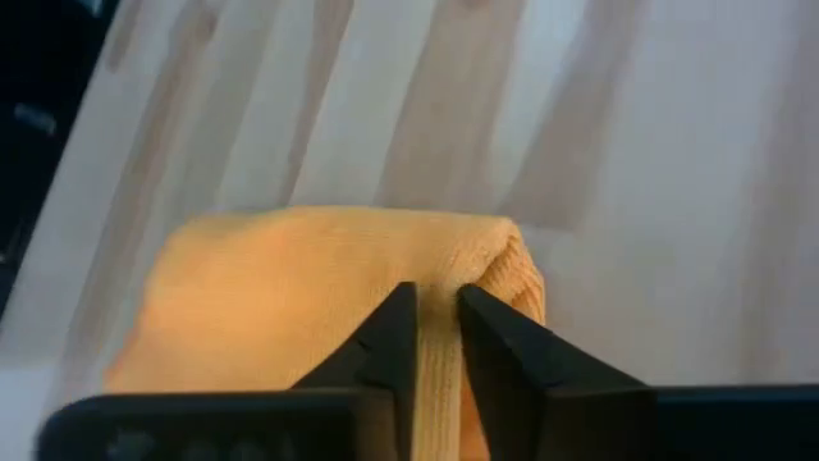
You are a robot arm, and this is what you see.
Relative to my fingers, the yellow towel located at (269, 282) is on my left.
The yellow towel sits 16.2cm from the camera.
